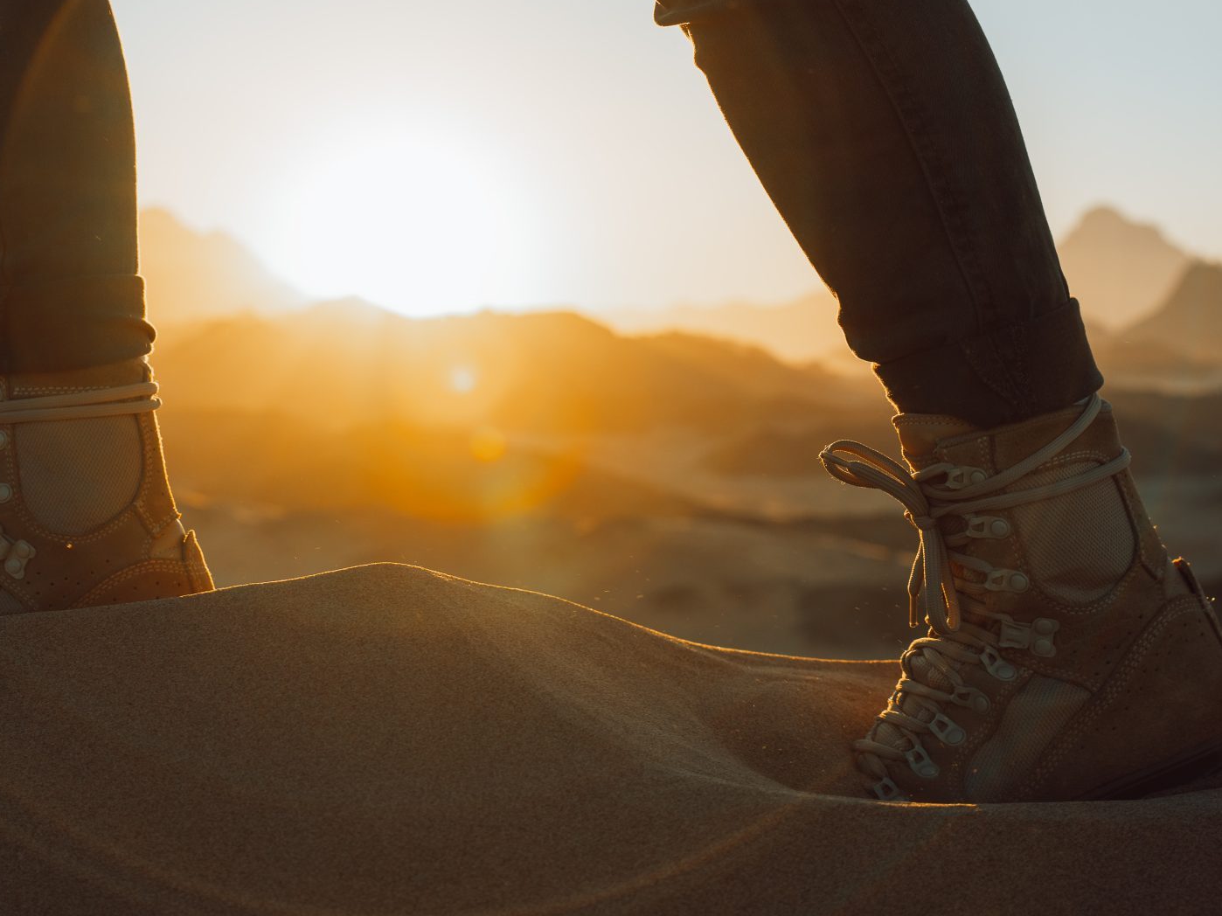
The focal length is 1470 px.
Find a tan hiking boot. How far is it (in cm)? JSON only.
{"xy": [1041, 626], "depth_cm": 104.0}
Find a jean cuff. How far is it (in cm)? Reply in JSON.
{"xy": [998, 372], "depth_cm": 99.6}
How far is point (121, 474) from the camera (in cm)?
117.3
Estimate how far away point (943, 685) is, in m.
1.060
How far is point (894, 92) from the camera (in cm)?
98.7
